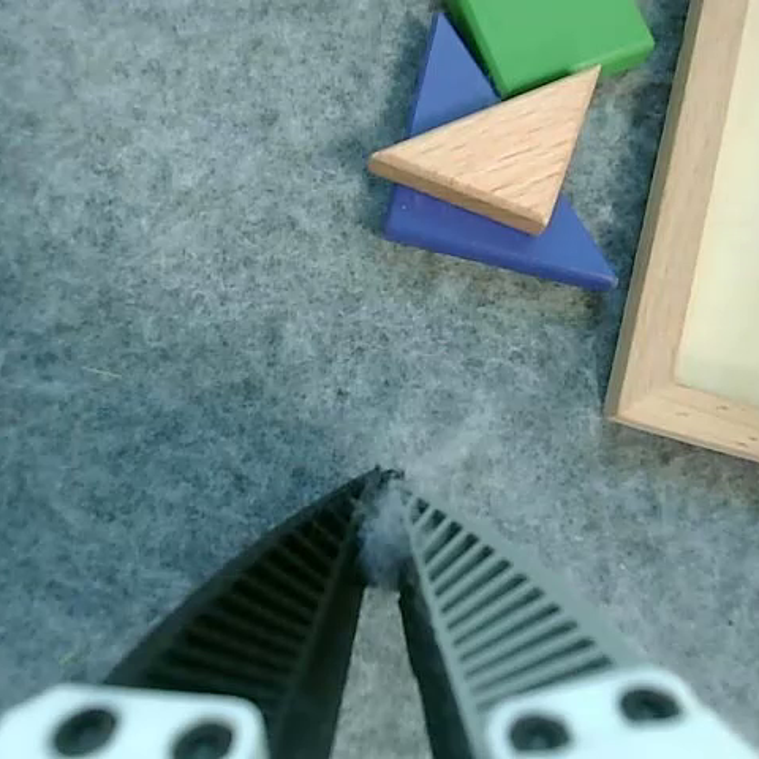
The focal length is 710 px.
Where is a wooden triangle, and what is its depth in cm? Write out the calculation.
Pixel: (497, 154)
Edges: (480, 110), (528, 231)
Span in pixels = sqrt((528 - 480)^2 + (231 - 110)^2) = 130 px
Actual span: about 2.4 cm
Distance = focal length * actual span / span in pixels = 710 * 2.4 / 130 = 13.1 cm
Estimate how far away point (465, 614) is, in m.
0.091
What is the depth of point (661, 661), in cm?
13.9
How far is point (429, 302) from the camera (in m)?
0.145
